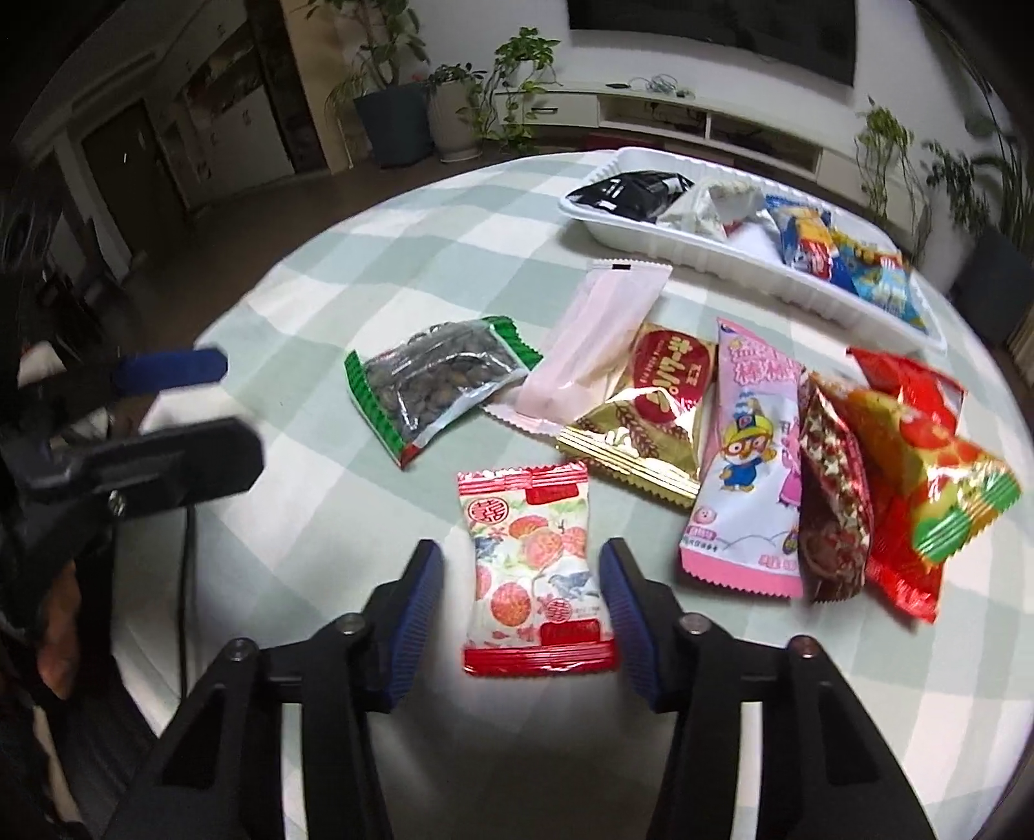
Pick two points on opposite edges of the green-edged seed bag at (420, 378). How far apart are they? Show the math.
Physical size ≈ 7.7 cm
Edges: (364, 420), (506, 316)
Size in pixels = √((506 − 364)² + (420 − 316)²) = 176 px
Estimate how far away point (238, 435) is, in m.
0.07
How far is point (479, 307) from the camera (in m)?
0.19
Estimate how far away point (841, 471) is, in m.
0.09
